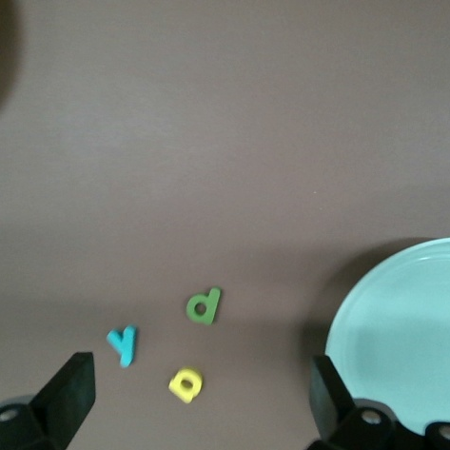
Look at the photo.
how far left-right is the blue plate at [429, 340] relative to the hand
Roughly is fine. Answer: 18 centimeters to the right
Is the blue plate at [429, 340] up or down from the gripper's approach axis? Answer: down
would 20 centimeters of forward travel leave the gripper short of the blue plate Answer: no
